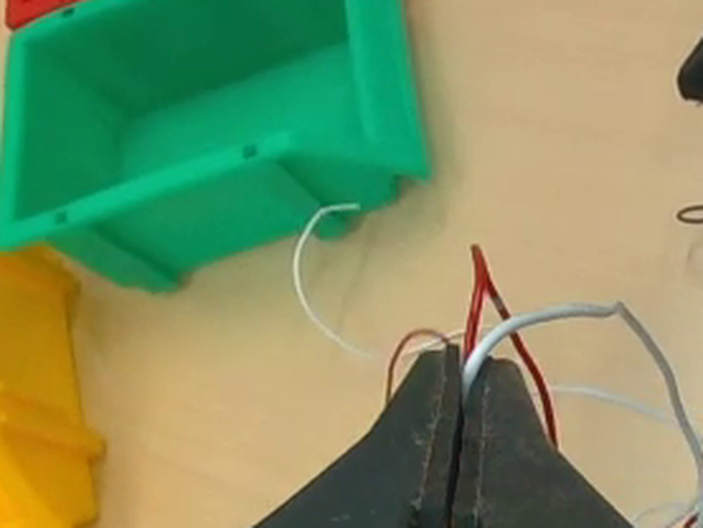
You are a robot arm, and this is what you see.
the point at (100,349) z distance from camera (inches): 20
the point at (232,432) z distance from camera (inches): 18
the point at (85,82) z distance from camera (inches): 20
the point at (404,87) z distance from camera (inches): 17
